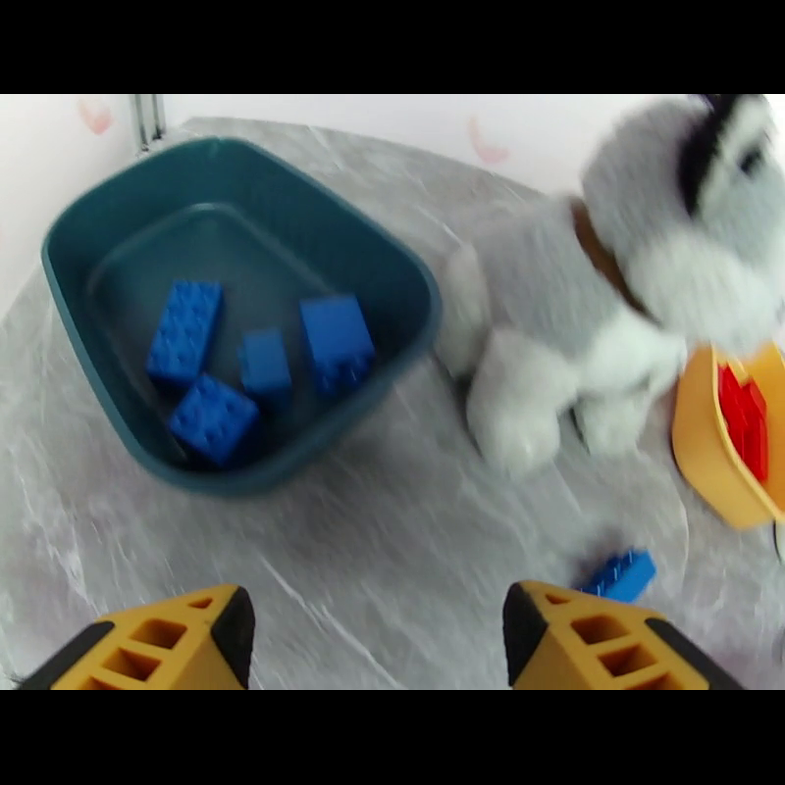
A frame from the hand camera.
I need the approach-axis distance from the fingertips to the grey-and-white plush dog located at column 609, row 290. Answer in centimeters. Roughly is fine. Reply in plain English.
Projected onto the approach axis, the distance from the fingertips to the grey-and-white plush dog located at column 609, row 290 comes to 9 centimeters.
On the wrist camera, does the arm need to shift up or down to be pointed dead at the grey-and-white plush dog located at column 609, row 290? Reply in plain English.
Seen from the hand camera, aiming at the grey-and-white plush dog located at column 609, row 290 calls for a shift up.
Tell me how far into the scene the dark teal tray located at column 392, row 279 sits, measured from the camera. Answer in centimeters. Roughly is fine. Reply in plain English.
The estimated depth of the dark teal tray located at column 392, row 279 from the camera is 21 centimeters.
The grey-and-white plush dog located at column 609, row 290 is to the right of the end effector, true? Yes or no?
yes
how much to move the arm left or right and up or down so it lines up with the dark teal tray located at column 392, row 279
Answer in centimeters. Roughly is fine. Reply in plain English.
The horizontal and vertical correction to target the dark teal tray located at column 392, row 279 is 1 centimeter to the right and 4 centimeters up.
